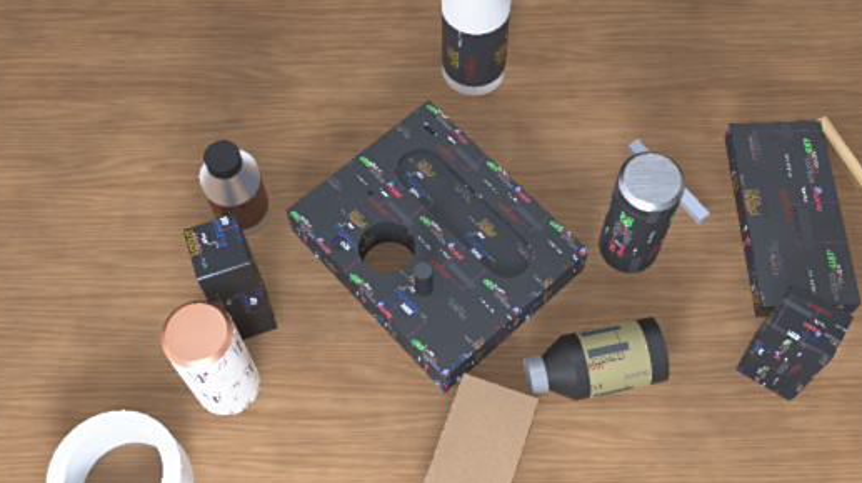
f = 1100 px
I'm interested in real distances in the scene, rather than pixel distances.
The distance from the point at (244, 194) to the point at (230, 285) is 11 centimeters.
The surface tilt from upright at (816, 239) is 90°.
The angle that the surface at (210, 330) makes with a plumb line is 90°.
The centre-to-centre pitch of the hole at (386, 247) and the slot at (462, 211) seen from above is 7 centimeters.
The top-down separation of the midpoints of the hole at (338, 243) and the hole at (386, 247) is 4 centimeters.
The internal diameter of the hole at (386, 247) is 5 centimeters.
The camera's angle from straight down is 24°.
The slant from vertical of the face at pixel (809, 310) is 90°.
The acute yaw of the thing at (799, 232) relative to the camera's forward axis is 0°.
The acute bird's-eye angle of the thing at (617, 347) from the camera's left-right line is 12°.
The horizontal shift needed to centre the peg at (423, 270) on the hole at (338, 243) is 8 centimeters.
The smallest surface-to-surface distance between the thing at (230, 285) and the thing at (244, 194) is 5 centimeters.
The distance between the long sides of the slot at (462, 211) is 4 centimeters.
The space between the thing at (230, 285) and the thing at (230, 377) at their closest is 1 centimeter.
